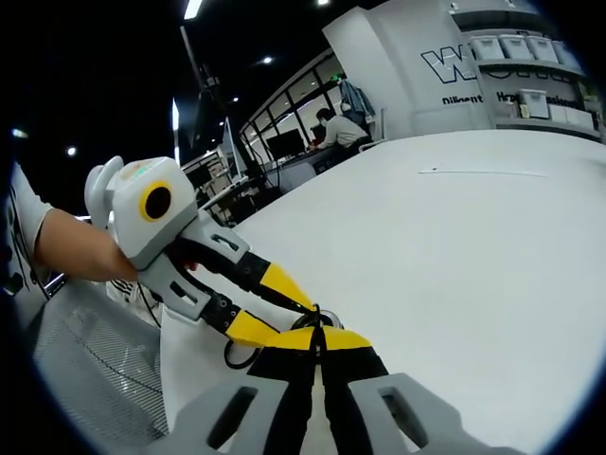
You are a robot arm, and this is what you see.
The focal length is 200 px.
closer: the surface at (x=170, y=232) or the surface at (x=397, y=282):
the surface at (x=170, y=232)
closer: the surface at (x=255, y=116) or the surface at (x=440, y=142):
the surface at (x=440, y=142)
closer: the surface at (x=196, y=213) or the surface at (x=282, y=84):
the surface at (x=196, y=213)
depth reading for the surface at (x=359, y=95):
1891 mm
